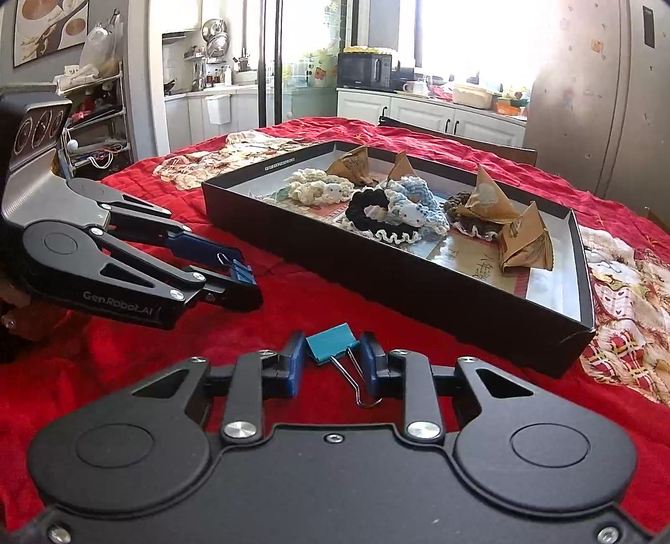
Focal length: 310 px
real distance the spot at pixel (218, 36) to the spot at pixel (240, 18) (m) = 0.351
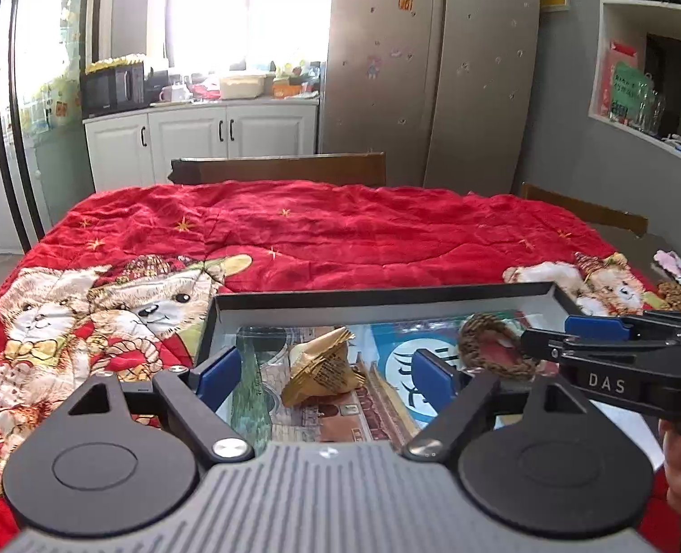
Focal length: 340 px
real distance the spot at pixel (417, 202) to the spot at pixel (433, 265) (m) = 0.166
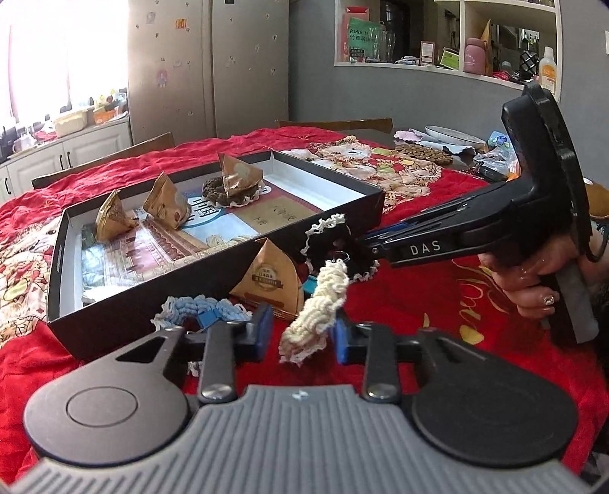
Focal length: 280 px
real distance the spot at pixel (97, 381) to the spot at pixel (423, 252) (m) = 0.166
